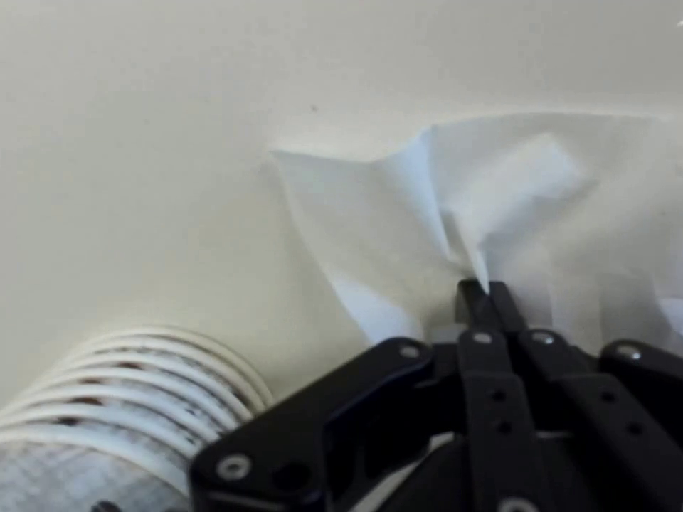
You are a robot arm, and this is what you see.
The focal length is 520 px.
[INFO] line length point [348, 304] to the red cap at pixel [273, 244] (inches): no red cap in view
